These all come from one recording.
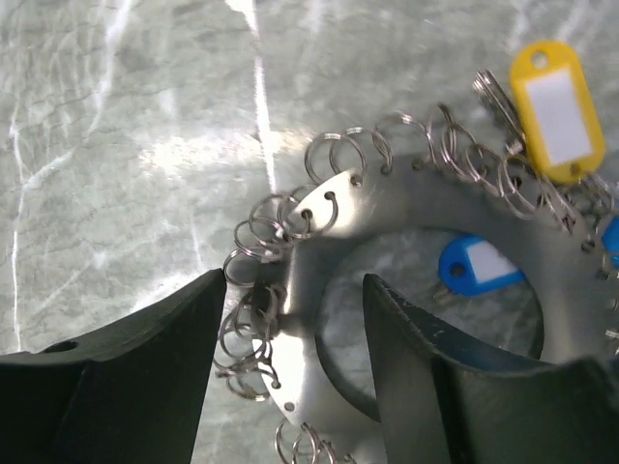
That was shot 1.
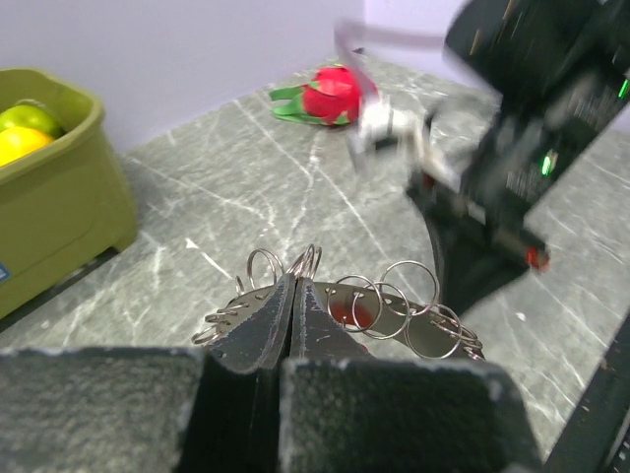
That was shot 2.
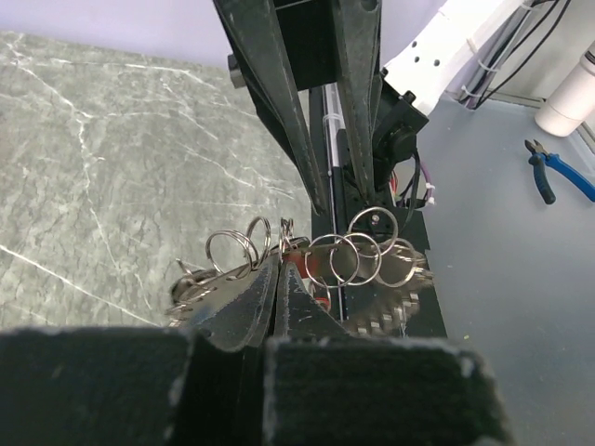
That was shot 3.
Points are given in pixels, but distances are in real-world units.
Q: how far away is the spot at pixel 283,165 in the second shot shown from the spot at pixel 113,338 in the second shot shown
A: Close to 0.335 meters.
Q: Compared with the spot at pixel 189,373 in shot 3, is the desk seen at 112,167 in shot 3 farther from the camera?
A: Yes
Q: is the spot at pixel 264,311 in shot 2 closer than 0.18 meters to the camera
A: Yes
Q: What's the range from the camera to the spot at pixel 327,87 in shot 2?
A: 0.601 meters.
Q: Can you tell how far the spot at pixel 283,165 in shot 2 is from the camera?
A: 0.595 meters or so.
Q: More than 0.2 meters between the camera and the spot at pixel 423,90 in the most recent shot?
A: Yes
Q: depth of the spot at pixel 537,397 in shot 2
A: Maybe 0.327 meters.
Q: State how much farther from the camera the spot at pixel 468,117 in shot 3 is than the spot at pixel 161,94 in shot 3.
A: Roughly 0.124 meters farther from the camera.
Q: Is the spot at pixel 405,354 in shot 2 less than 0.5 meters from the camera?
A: Yes
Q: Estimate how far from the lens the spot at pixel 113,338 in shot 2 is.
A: It's about 0.399 meters away.
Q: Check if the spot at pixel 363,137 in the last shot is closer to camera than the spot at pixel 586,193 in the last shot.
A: Yes
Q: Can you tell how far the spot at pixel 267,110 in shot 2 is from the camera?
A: I'd say 0.722 meters.
